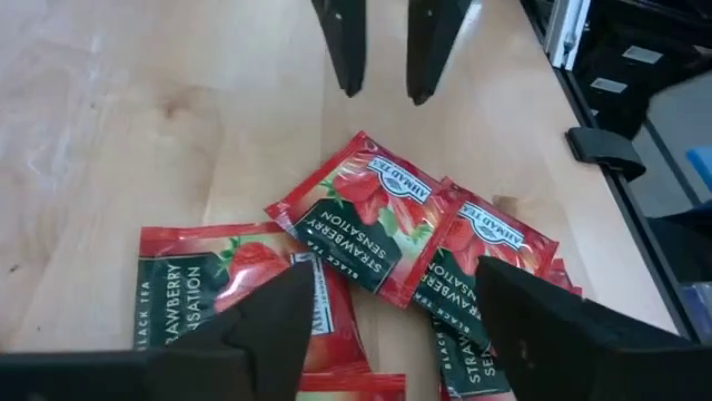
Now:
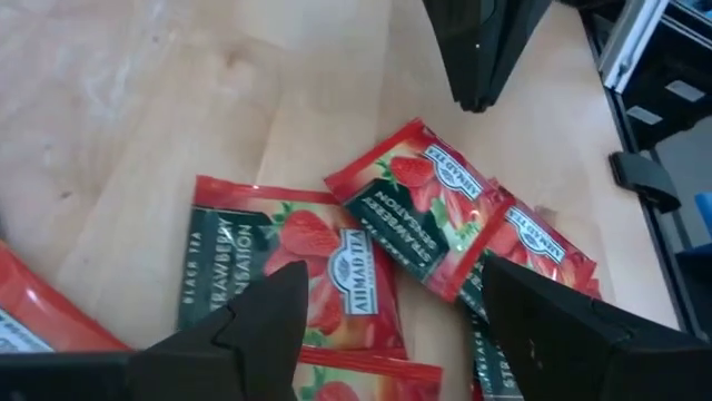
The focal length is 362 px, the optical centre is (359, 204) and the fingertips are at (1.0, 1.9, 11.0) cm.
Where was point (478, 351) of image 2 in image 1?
[442, 351]
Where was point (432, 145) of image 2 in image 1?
[376, 157]
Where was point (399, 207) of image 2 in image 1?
[346, 223]
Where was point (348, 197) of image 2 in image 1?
[294, 222]
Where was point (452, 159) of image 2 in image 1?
[397, 167]
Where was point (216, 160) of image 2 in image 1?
[161, 210]
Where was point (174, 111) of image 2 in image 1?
[116, 170]
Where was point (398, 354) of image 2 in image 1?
[361, 368]
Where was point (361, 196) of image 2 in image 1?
[306, 219]
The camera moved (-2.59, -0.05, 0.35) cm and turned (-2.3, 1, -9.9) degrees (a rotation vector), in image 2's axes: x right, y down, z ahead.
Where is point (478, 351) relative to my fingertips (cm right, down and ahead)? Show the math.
Same point in image 1: (442, 351)
Lens distortion: small
Without the rotation = (442, 351) rotated by (2.3, -1, 9.9) degrees = (409, 345)
Disparity in x = 409 − 478 = -69 px
Pixels from centre = 409 − 359 = 50 px
Depth = (focal length × move right − pixels from centre × move ahead) / disparity = (362 × (-2.59) − 50 × 0.35) / (-69) = (-937.58 − 17.5) / (-69) = -955.08 / (-69) = 13.8 cm
Right of the camera = (x − centre x) × depth / focal length = (478 − 359) × 13.8 / 362 = 4.5 cm
Down from the camera = (y − centre y) × depth / focal length = (351 − 204) × 13.8 / 362 = 5.6 cm
From the fingertips = (right, down, depth) − fingertips = (4.5, 5.6, 13.8) − (1.0, 1.9, 11.0) = (3.5, 3.7, 2.8) cm
Would closing now pinch that exact spot? no
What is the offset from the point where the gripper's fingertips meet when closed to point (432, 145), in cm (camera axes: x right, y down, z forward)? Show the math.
Same point in image 1: (376, 157)
Lens distortion: small
Without the rotation = (376, 157) rotated by (2.3, -1, 9.9) degrees = (379, 145)
Disparity in x = 379 − 432 = -53 px
Pixels from centre = 379 − 359 = 20 px
Depth = (focal length × move right − pixels from centre × move ahead) / disparity = (362 × (-2.59) − 20 × 0.35) / (-53) = (-937.58 − 7) / (-53) = -944.58 / (-53) = 17.8 cm
Right of the camera = (x − centre x) × depth / focal length = (432 − 359) × 17.8 / 362 = 3.6 cm
Down from the camera = (y − centre y) × depth / focal length = (145 − 204) × 17.8 / 362 = -2.9 cm
From the fingertips = (right, down, depth) − fingertips = (3.6, -2.9, 17.8) − (1.0, 1.9, 11.0) = (2.6, -4.8, 6.8) cm
Would closing now pinch that exact spot? no
